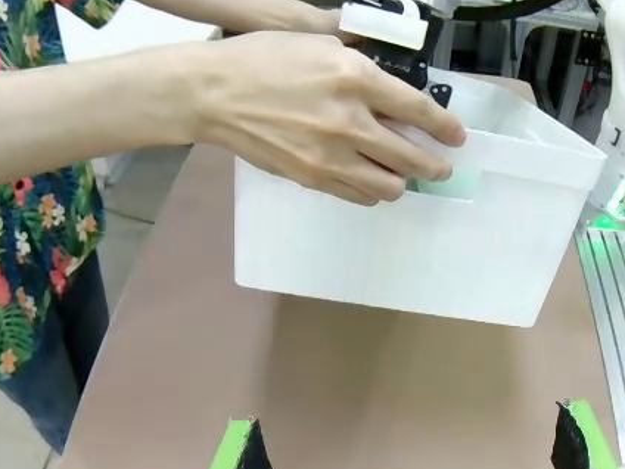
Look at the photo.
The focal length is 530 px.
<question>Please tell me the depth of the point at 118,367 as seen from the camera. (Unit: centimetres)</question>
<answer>The point at 118,367 sits about 59.2 centimeters away.</answer>
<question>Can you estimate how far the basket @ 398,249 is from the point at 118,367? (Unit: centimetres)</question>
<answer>Roughly 37.4 centimeters in a straight line.</answer>
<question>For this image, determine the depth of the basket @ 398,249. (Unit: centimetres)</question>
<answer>41.9 centimeters.</answer>
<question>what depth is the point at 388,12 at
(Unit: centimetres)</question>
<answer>Somewhere near 44.4 centimeters.</answer>
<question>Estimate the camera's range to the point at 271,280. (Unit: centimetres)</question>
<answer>Close to 45.5 centimeters.</answer>
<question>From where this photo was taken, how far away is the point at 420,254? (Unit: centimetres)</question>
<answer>It's about 41.9 centimeters away.</answer>
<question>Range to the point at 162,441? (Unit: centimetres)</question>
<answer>Somewhere near 52.5 centimeters.</answer>
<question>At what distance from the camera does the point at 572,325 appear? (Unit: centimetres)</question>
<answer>The camera is 60.3 centimeters from the point at 572,325.</answer>
